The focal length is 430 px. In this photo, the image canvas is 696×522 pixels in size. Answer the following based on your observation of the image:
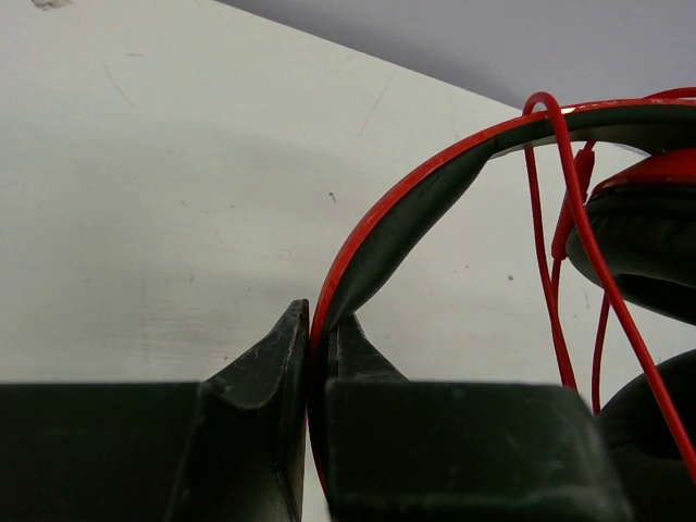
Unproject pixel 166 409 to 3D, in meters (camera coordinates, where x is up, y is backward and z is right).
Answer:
(-0.012, -0.035, -0.014)

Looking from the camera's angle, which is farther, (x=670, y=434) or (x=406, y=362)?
(x=406, y=362)

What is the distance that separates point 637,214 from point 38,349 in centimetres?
32.1

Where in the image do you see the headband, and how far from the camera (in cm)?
[402, 216], 11.8 cm

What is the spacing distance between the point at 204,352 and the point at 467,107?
38.8cm

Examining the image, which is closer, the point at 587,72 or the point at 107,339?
the point at 107,339

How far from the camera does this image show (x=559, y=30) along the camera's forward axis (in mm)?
414

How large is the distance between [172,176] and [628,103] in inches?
11.82

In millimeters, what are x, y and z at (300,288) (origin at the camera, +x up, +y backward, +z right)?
(-19, -349, -32)

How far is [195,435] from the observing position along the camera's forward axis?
41 mm

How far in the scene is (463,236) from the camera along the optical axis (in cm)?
43.4

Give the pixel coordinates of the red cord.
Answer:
(537, 216)

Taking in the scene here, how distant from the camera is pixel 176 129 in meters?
0.34

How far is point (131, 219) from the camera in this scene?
0.31 metres

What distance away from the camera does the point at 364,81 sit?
435 millimetres

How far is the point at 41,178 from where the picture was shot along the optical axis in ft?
0.96

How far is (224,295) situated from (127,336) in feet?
0.23

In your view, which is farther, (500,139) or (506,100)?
(506,100)

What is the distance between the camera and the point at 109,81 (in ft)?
1.08
